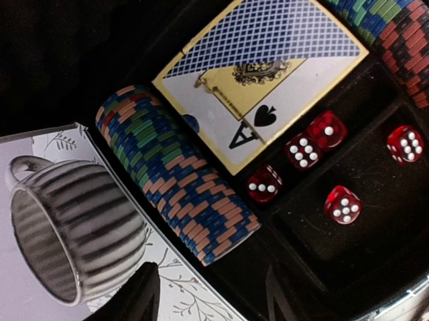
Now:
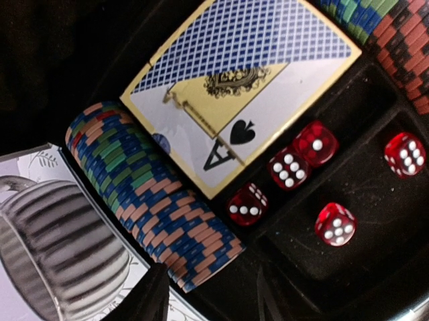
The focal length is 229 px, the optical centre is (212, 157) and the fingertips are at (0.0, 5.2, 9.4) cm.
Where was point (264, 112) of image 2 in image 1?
[284, 99]
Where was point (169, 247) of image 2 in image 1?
[194, 219]
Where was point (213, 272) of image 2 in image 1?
[234, 243]
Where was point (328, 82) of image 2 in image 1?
[339, 77]
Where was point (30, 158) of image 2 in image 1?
[47, 142]
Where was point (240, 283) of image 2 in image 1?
[253, 262]
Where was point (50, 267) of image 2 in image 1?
[73, 239]
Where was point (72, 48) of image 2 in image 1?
[108, 34]
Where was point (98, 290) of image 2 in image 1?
[116, 266]
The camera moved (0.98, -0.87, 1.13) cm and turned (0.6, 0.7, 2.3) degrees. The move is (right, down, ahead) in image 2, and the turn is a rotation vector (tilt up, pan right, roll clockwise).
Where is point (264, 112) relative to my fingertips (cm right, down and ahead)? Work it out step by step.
Match in image 1: (284, 99)
Lens distortion: too large to triangulate
Depth by eye ≈ 8.6 cm
Right of the camera = (x - centre x) * depth / focal length = (264 - 212) * 8.6 / 229 = 2.0 cm
Down from the camera = (y - centre y) * depth / focal length = (112 - 157) * 8.6 / 229 = -1.7 cm
Offset = (right, down, depth) - fingertips = (2.0, -1.7, 8.6) - (0.0, 5.2, 9.4) = (2.0, -6.9, -0.8) cm
Is that point where the fingertips would close? no
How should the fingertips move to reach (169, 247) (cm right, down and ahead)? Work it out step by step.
Match in image 1: (194, 219)
Lens distortion: small
With the camera's turn undone = (194, 219) rotated by (-0.6, -0.7, -2.3) degrees = (194, 222)
Shift in x = 194 - 169 = 25 px
Pixels from centre = 194 - 212 = -18 px
Depth = (focal length * move right - pixels from centre * move ahead) / shift = (229 * 0.98 - (-18) * 1.13) / 25 = (224.42 - (-20.34)) / 25 = 244.76 / 25 = 9.8 cm
Right of the camera ≈ -1.9 cm
Down from the camera ≈ 4.1 cm
Offset = (right, down, depth) - fingertips = (-1.9, 4.1, 9.8) - (0.0, 5.2, 9.4) = (-1.9, -1.1, 0.4) cm
Is that point where the fingertips would close? maybe
